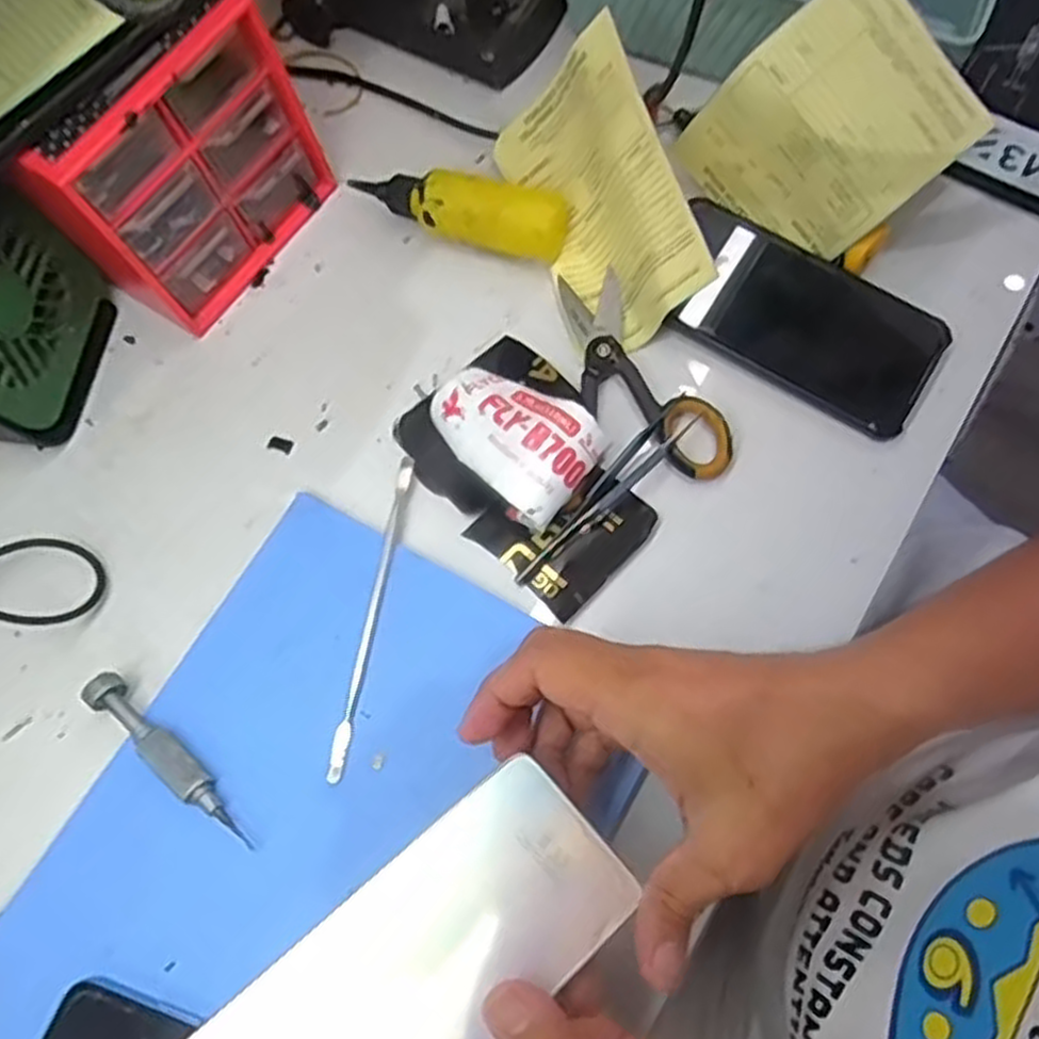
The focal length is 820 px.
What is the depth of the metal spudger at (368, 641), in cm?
40.1
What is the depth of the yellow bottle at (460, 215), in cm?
46.0
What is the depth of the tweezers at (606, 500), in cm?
42.2
